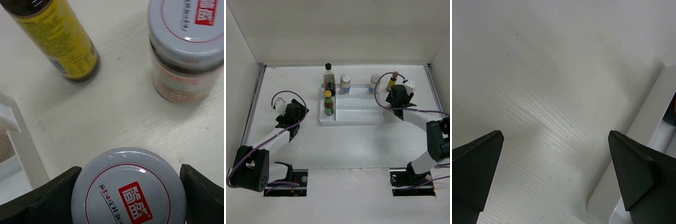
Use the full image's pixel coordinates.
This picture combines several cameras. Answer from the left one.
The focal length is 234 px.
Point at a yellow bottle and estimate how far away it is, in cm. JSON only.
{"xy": [57, 38], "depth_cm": 16.7}
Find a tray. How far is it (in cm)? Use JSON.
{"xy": [24, 141], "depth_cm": 21.8}
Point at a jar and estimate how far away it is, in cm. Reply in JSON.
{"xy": [130, 205], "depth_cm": 10.9}
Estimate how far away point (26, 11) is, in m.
0.140
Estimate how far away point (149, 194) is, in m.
0.110
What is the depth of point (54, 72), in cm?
24.5
